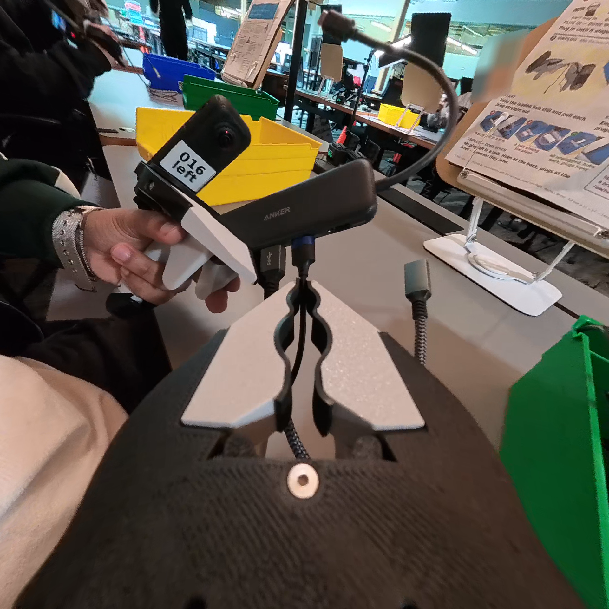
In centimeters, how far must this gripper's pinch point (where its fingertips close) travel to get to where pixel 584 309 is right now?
58.0

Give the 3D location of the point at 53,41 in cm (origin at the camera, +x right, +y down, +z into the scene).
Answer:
(-64.5, -67.4, 65.5)

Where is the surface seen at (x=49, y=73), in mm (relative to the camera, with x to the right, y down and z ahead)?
(-654, -593, 655)

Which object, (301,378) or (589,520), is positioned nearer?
(589,520)

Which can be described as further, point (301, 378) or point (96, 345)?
point (96, 345)

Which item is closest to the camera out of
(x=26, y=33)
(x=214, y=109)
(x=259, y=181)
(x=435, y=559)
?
(x=435, y=559)

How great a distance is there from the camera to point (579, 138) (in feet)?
1.06

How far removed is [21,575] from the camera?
0.423 ft

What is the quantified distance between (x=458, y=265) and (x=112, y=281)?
0.52 m

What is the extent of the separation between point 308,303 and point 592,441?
6.74 inches

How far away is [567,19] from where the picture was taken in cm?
34.7

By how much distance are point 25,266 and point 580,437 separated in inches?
70.29

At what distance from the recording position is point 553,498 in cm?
14.2

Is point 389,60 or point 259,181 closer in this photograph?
point 259,181

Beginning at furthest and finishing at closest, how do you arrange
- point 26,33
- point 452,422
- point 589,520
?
point 26,33, point 589,520, point 452,422

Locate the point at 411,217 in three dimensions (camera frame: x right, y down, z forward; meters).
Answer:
(0.265, -0.217, 0.633)

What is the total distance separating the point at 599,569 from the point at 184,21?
11.287 ft

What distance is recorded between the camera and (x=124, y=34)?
3.42 meters

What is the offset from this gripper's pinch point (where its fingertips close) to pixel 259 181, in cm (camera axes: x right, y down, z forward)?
(-8.6, -22.2, 33.7)

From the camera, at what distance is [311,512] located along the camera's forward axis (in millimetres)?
46

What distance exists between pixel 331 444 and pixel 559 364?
0.21 meters

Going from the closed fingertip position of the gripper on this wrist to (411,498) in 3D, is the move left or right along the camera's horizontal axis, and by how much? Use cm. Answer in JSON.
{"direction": "right", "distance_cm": 2.0}

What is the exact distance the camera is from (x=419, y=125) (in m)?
2.32

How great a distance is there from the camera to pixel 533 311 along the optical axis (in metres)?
0.41

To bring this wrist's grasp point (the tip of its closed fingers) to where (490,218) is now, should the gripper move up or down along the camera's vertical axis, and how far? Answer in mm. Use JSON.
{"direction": "up", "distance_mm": 612}

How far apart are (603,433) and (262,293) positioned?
370 mm

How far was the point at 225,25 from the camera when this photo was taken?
4.85m
